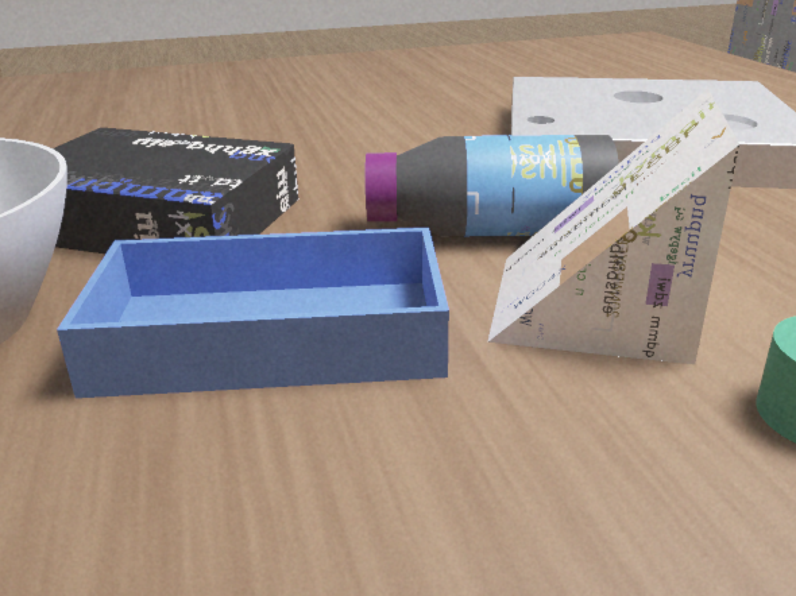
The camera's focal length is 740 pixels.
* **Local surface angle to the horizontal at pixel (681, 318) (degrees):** 90
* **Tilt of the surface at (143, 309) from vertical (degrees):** 90
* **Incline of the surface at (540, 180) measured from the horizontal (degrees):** 63
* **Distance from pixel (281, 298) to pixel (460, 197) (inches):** 3.3
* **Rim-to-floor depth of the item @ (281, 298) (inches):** 0.9
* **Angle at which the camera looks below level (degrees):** 30
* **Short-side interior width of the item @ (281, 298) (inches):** 2.2
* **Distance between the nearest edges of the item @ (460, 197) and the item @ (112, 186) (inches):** 1.6
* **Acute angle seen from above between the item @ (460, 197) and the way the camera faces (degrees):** 89
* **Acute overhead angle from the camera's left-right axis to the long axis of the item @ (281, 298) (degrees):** 4
